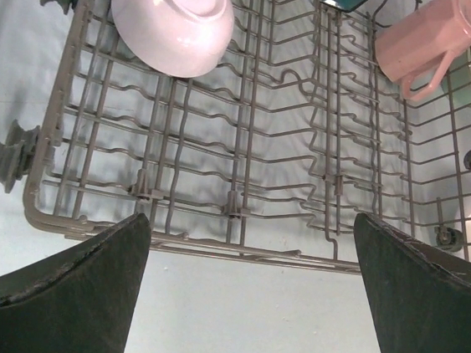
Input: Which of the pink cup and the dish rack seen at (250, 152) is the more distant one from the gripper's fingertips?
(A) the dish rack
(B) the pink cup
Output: B
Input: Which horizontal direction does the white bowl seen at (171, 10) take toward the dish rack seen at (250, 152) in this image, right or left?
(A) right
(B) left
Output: A
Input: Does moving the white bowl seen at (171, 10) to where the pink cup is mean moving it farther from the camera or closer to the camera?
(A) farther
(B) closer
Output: A
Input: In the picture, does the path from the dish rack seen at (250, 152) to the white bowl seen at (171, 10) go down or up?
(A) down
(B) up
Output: B
